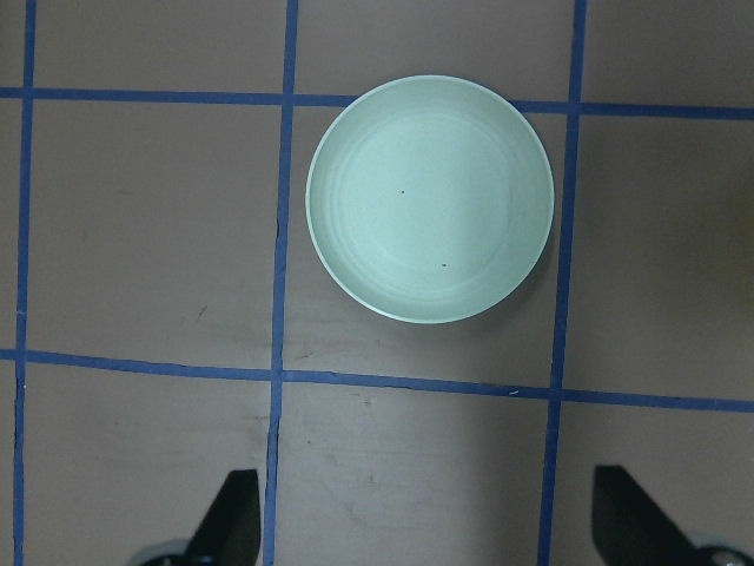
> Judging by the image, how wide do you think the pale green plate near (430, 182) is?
19.9 cm
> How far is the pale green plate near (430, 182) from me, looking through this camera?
46.0 cm
